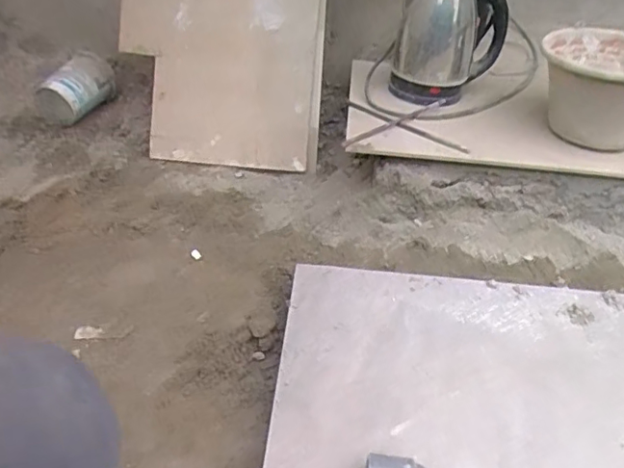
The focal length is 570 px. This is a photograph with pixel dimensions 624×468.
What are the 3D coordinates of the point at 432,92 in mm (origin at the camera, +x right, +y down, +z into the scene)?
(240, -280, 1128)

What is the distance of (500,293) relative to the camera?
840mm

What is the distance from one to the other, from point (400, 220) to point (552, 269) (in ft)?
0.913

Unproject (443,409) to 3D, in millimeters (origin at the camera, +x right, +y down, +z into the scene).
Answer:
(156, 208, 671)

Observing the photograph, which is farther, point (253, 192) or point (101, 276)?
point (253, 192)

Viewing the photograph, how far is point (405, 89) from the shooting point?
1153 millimetres

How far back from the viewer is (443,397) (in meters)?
0.685

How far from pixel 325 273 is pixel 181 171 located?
44.0cm

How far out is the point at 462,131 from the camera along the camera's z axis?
1048mm

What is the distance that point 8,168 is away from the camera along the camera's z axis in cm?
107.5

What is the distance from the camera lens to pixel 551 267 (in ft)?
3.229

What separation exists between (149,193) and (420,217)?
0.505 m

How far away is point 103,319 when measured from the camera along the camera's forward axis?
83.4cm

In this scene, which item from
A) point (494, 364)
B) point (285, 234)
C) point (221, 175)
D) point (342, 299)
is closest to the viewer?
point (494, 364)

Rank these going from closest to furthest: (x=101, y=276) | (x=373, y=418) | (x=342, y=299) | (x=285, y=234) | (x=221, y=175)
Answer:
(x=373, y=418), (x=342, y=299), (x=101, y=276), (x=285, y=234), (x=221, y=175)

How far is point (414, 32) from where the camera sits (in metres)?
1.120

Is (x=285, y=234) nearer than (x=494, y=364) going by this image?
No

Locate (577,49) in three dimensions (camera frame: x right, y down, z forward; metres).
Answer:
(0.512, -0.356, 1.084)

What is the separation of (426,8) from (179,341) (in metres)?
0.765

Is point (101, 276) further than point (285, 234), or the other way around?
point (285, 234)

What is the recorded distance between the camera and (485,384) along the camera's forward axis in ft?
2.297

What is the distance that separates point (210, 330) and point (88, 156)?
50.8cm

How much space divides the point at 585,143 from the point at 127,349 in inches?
32.59
